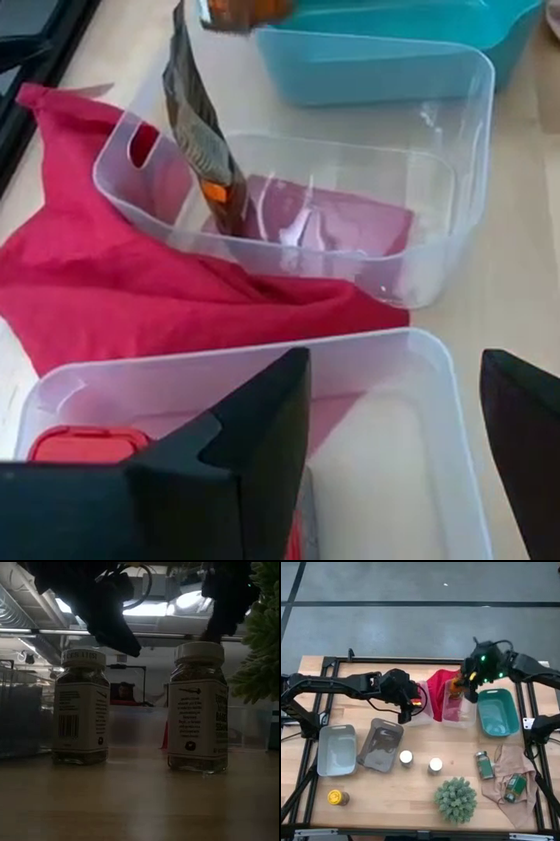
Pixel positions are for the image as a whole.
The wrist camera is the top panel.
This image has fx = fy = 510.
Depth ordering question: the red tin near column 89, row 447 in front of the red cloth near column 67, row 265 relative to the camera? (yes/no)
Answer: yes
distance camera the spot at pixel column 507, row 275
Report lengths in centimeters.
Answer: I'd estimate 29.4 cm.
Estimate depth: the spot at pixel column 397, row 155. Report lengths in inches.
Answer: It's about 13.8 in away.
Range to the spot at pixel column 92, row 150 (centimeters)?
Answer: Around 32.5 cm.
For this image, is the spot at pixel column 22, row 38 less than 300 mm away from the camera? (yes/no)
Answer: no
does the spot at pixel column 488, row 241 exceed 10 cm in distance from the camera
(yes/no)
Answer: yes
